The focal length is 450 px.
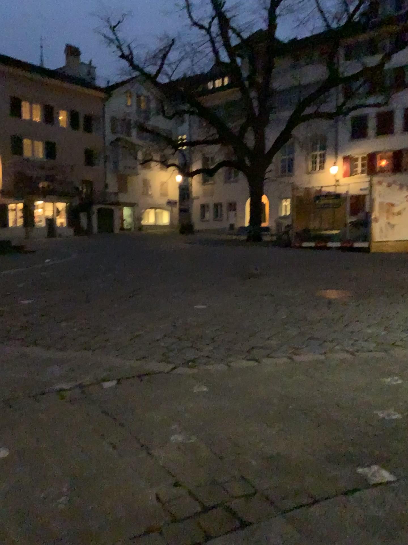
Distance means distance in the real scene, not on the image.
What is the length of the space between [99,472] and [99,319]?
272cm

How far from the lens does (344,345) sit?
3137 mm

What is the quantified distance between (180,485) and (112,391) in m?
0.98

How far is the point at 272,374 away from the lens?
8.27 ft

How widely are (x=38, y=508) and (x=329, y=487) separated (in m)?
0.87

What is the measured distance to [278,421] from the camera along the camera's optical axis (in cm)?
187

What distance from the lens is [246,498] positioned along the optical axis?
1.32m

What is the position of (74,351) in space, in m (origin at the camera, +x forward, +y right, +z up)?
(3.10, -0.89, -0.58)

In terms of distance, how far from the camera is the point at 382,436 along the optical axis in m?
1.73

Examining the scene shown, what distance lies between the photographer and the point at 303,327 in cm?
372

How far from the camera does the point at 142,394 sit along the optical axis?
225 cm

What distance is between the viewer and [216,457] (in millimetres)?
1571

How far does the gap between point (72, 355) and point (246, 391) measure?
1320 mm

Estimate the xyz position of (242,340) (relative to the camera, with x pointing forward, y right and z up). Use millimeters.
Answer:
(3365, 292, -552)

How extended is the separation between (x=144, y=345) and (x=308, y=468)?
1950 mm

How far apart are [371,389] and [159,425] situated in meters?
1.08

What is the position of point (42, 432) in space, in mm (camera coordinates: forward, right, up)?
(1812, -645, -664)

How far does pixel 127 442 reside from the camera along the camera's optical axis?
5.56 ft
